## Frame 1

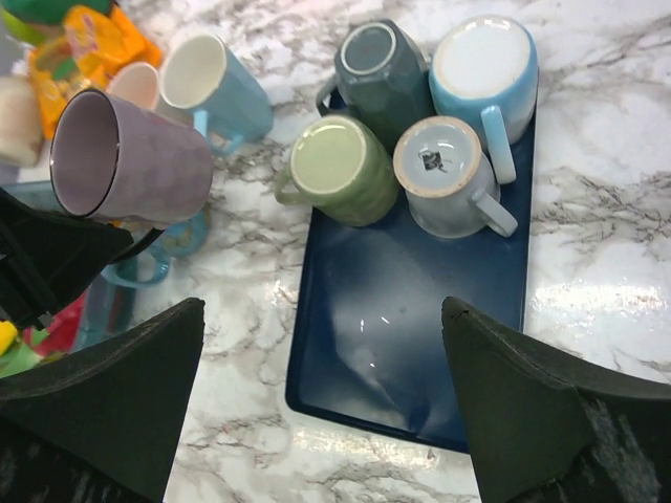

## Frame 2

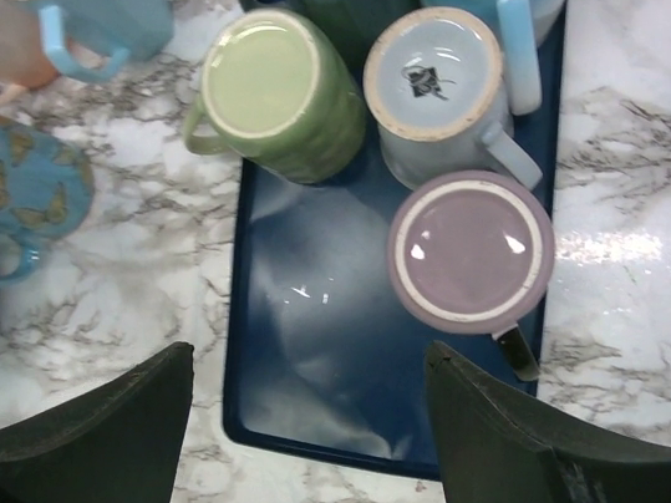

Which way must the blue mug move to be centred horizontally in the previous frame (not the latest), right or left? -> Left.
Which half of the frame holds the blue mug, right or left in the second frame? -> Left.
